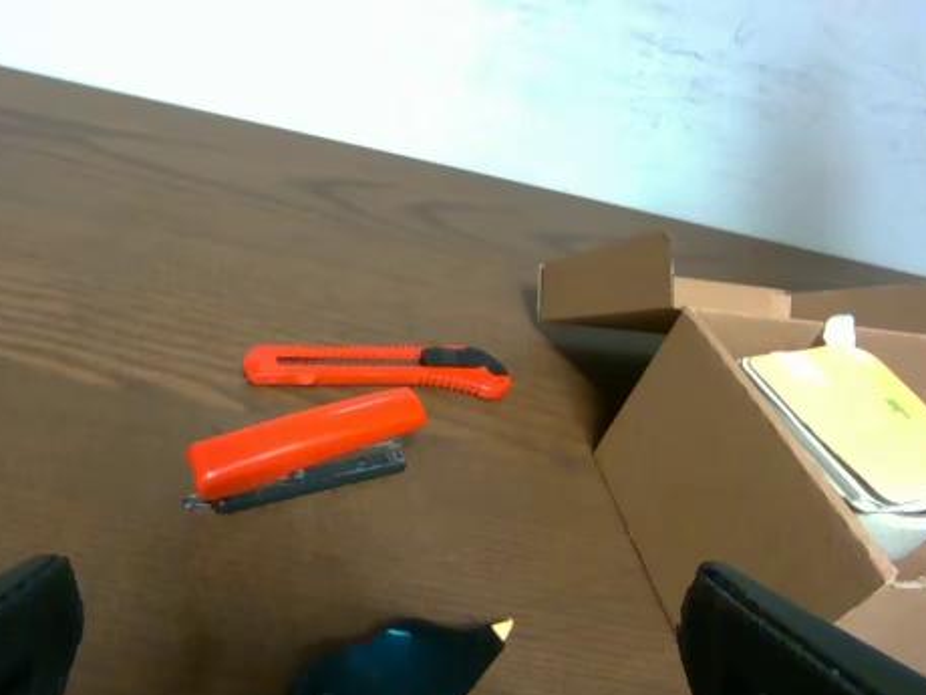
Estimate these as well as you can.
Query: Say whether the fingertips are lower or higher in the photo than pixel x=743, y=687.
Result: Higher.
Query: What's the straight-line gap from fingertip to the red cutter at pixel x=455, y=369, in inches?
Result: 10.7 inches.
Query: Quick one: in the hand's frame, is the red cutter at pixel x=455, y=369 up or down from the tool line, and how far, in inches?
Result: Down: 3.6 inches.
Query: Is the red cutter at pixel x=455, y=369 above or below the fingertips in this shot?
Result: Above.
